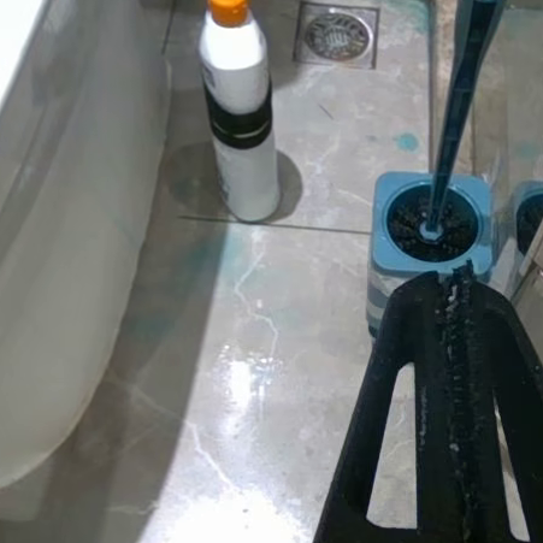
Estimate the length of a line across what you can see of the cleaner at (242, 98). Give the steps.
True size ≈ 5.8 cm
Endpoints: (206, 103), (271, 94)
Apparent size = sqrt((271 - 206)^2 + (103 - 94)^2) = 66 px
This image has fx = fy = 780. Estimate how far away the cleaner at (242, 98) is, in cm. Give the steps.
Distance = focal length * true size / apparent size = 780 * 5.8 / 66 = 68.5 cm
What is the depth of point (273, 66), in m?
0.937
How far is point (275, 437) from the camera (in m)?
0.748
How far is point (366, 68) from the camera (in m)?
0.957
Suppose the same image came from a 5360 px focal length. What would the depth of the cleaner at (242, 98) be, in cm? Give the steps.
Distance = focal length * true size / apparent size = 5360 * 5.8 / 66 = 471.0 cm
